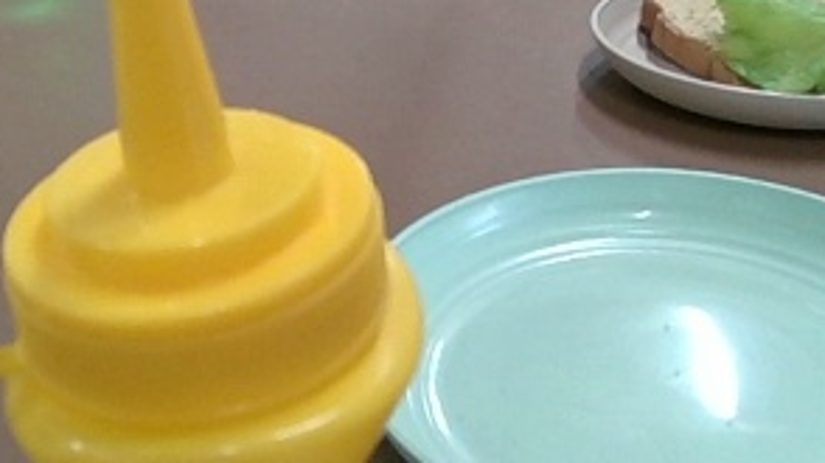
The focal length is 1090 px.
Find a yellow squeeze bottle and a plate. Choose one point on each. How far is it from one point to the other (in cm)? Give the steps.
Yellow squeeze bottle: pixel (211, 296), depth ≈ 9.8 cm
Plate: pixel (697, 380), depth ≈ 33.2 cm
Difference across the image ≈ 13.2 cm
Depth difference = 33.2 - 9.8 = 23.4 cm
Total distance = √(difference across the image² + depth difference²) = √(13.2² + 23.4²) = 26.9 cm
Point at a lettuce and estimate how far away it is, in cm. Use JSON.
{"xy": [792, 43], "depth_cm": 50.4}
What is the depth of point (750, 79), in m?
0.503
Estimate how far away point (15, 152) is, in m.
0.528
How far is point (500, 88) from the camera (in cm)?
57.1
